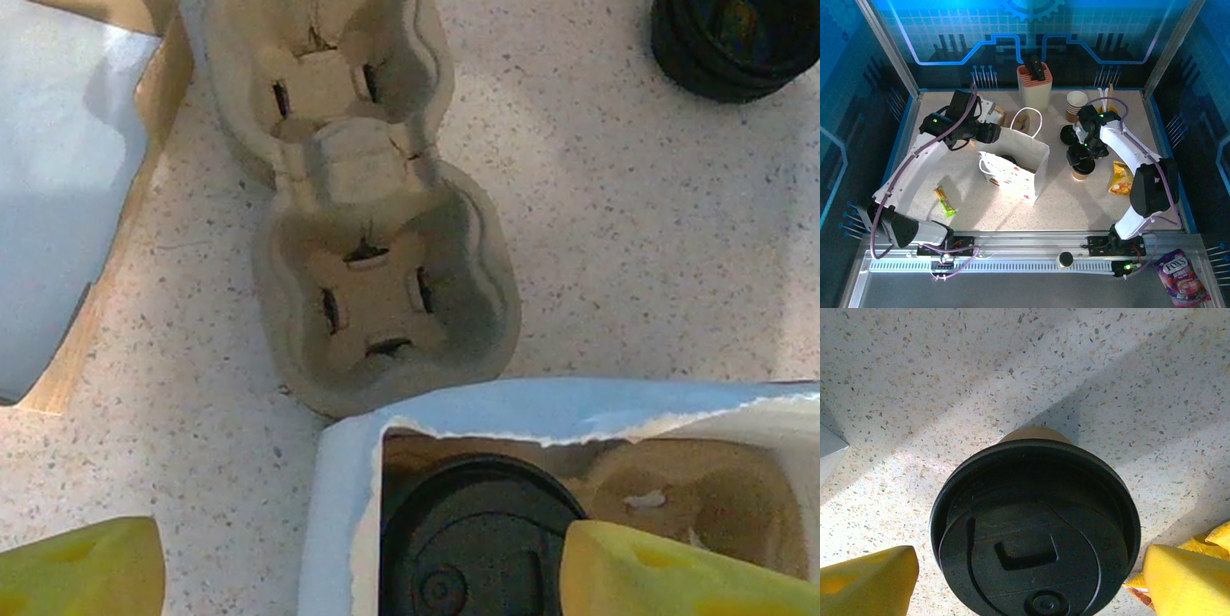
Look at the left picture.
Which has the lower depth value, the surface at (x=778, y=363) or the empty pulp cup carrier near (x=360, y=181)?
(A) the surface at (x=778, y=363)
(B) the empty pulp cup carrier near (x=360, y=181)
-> (B) the empty pulp cup carrier near (x=360, y=181)
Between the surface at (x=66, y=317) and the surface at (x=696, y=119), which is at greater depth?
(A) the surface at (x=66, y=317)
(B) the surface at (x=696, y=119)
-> (B) the surface at (x=696, y=119)
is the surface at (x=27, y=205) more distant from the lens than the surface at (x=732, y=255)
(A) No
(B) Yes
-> (A) No
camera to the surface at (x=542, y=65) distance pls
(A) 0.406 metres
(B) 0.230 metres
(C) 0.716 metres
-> (A) 0.406 metres
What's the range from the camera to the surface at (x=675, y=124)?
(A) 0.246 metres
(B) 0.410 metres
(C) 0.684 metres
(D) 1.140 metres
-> (B) 0.410 metres
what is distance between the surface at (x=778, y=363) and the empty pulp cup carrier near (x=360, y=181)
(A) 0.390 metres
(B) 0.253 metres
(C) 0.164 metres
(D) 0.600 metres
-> (B) 0.253 metres
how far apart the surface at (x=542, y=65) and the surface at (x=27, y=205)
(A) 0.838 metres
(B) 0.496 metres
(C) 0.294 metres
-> (C) 0.294 metres
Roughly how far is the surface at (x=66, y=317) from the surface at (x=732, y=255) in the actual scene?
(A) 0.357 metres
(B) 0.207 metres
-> (A) 0.357 metres
